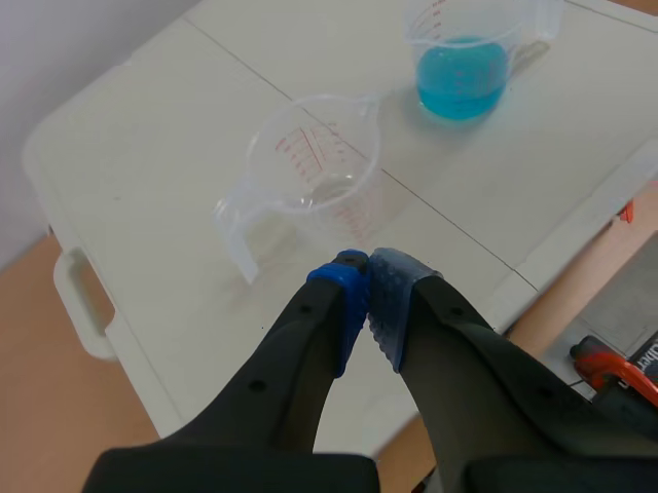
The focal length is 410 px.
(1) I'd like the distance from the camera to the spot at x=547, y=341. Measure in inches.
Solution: From the viewpoint of this photo, the spot at x=547, y=341 is 18 inches away.
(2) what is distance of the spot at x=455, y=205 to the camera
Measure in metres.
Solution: Looking through the camera, the spot at x=455, y=205 is about 0.33 metres away.
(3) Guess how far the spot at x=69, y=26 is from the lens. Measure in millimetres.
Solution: The distance from the camera to the spot at x=69, y=26 is 585 millimetres.
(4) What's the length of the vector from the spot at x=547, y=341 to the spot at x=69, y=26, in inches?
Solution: The Euclidean distance from the spot at x=547, y=341 to the spot at x=69, y=26 measures 31 inches.
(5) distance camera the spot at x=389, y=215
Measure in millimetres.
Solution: The spot at x=389, y=215 sits 336 millimetres from the camera.
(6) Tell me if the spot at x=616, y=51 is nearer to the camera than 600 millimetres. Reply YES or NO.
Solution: YES
